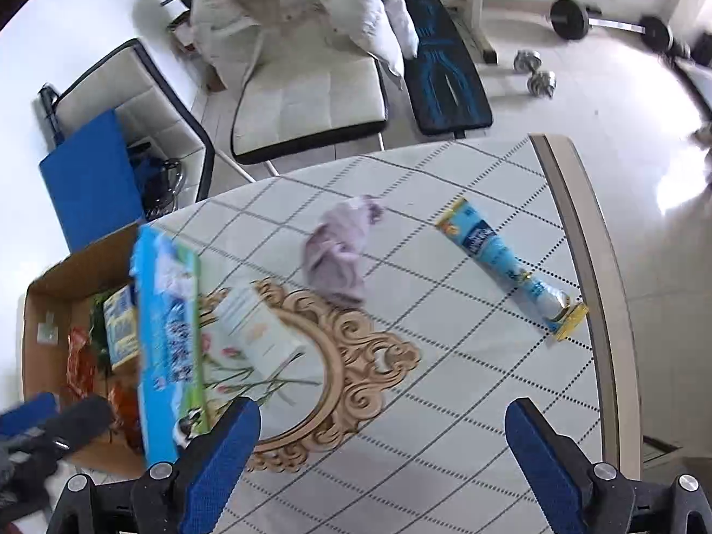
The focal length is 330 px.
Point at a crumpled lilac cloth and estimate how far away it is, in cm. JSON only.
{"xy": [341, 251], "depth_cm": 30.5}
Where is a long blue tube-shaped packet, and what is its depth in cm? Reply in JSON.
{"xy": [509, 269], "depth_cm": 29.8}
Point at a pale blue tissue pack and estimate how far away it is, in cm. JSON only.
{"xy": [260, 329], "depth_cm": 34.1}
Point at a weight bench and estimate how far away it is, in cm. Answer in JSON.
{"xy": [444, 83], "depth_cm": 103.6}
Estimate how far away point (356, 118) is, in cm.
71.9
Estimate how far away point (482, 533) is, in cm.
28.2
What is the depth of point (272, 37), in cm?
70.6
